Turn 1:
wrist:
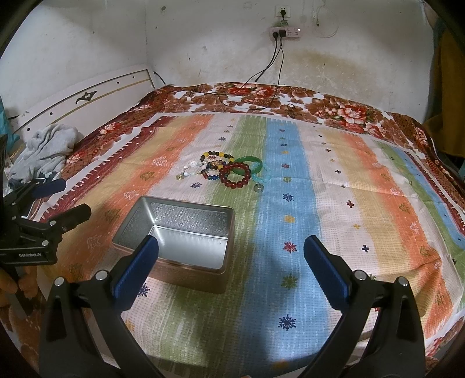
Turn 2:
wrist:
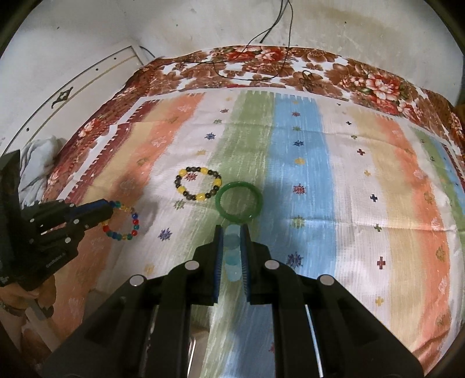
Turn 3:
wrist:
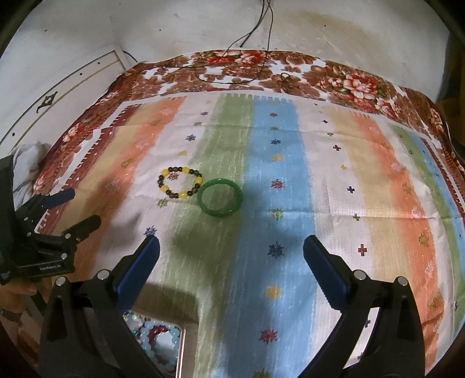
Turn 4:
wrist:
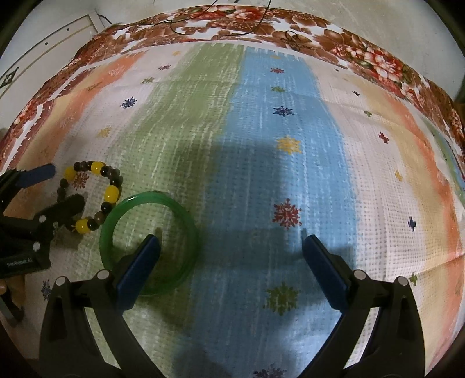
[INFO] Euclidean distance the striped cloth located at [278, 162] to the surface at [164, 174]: 91 mm
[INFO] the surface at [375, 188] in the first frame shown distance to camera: 359 mm
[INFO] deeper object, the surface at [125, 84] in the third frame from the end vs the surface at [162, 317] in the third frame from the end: The surface at [125, 84] in the third frame from the end
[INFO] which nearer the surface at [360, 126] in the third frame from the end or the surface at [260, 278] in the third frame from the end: The surface at [260, 278] in the third frame from the end
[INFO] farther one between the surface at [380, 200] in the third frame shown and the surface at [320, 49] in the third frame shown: The surface at [320, 49] in the third frame shown
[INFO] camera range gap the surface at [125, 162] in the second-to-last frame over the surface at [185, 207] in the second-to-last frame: 74 mm
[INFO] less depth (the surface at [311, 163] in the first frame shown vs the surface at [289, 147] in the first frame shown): The surface at [311, 163] in the first frame shown
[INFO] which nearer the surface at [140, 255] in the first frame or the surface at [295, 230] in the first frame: The surface at [140, 255] in the first frame
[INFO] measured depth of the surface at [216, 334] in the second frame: 163 mm
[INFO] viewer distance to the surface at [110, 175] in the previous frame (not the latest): 335 mm
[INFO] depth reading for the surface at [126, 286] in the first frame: 62 mm
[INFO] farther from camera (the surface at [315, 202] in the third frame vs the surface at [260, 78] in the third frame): The surface at [260, 78] in the third frame
